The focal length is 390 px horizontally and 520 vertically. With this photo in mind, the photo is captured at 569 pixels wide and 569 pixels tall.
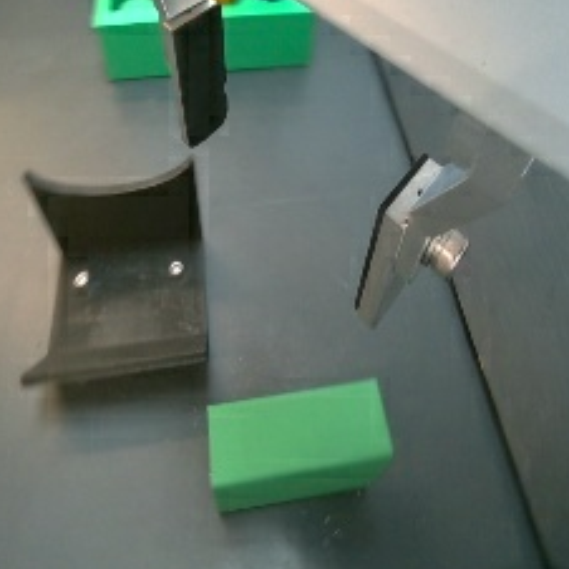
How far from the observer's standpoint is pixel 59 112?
15.68 inches

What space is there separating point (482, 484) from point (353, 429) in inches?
4.60

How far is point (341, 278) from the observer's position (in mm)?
338

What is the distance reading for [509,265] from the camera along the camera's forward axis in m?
0.306

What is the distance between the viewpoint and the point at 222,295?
1.058 feet

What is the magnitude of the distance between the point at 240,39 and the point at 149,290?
0.240 meters

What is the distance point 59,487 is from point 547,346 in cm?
33.7

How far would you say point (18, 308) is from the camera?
0.991 ft

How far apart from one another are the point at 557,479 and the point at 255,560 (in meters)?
0.194

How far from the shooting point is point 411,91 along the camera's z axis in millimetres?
414

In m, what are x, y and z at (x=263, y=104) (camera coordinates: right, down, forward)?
(-0.023, -0.147, 0.423)

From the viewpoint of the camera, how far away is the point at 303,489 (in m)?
0.241

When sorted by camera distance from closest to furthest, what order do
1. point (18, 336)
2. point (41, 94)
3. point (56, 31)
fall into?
point (18, 336)
point (41, 94)
point (56, 31)

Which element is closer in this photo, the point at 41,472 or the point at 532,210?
the point at 41,472

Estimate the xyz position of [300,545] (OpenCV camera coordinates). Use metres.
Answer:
(0.010, 0.125, 0.252)

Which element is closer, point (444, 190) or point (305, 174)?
point (444, 190)

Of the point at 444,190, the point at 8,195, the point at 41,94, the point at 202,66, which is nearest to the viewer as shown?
the point at 444,190

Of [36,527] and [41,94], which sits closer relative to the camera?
[36,527]

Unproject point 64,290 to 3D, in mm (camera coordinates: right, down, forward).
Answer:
(-177, 4, 304)

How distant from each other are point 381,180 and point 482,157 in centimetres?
30.9

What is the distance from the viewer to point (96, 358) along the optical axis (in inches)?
10.37

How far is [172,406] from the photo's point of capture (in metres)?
0.281

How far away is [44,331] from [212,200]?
0.163 m
